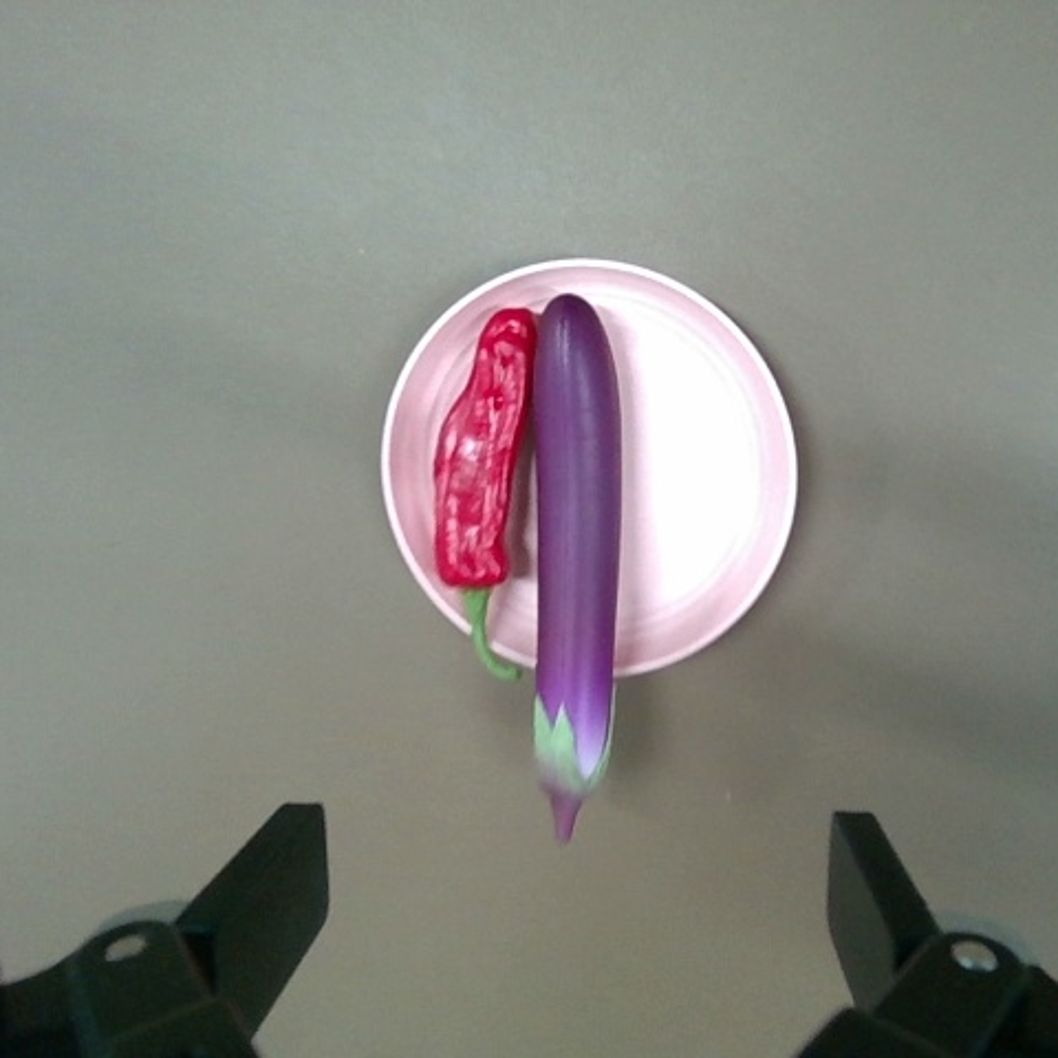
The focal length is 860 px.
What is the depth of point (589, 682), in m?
0.39
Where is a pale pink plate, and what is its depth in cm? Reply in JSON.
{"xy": [706, 430], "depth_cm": 40.8}
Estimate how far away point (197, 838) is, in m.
0.51
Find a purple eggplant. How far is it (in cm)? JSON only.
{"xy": [574, 373], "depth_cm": 36.9}
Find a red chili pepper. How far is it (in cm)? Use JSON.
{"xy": [481, 435], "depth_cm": 39.7}
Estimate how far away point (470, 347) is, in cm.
41.0
